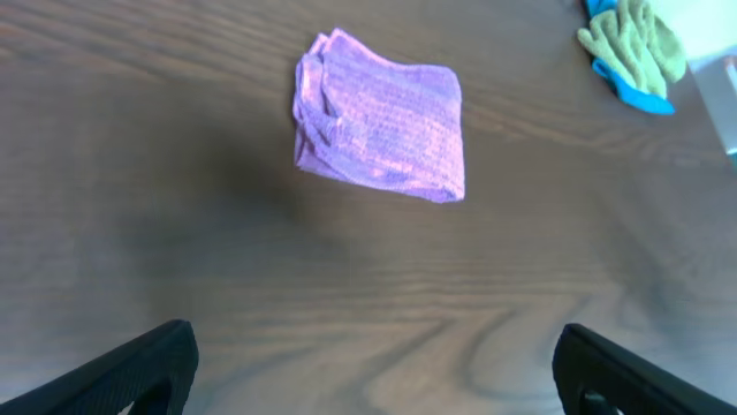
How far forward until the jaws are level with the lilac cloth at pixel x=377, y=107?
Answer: about 20.9 centimeters
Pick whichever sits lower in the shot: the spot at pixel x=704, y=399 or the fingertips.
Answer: the spot at pixel x=704, y=399
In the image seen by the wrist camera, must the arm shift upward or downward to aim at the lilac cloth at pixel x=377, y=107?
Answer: up
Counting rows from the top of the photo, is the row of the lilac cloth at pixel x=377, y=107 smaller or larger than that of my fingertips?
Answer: smaller
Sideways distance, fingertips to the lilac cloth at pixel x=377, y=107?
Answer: 0.4 centimeters right
